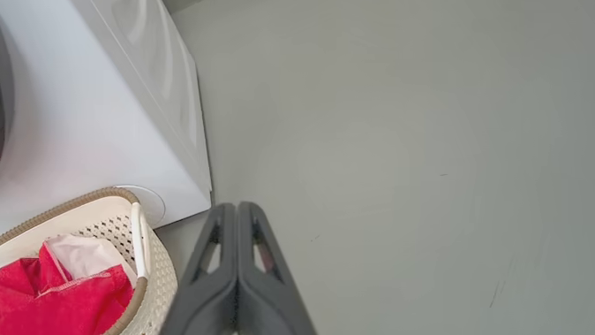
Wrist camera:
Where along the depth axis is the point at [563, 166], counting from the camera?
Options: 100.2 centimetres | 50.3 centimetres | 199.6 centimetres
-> 50.3 centimetres
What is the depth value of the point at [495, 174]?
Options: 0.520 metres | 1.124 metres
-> 0.520 metres
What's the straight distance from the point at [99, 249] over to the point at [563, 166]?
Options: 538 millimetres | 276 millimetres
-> 538 millimetres
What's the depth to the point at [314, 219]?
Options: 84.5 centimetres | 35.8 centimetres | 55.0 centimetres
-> 55.0 centimetres
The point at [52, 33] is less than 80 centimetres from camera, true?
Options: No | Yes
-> Yes
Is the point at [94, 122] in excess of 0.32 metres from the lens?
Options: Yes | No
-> Yes
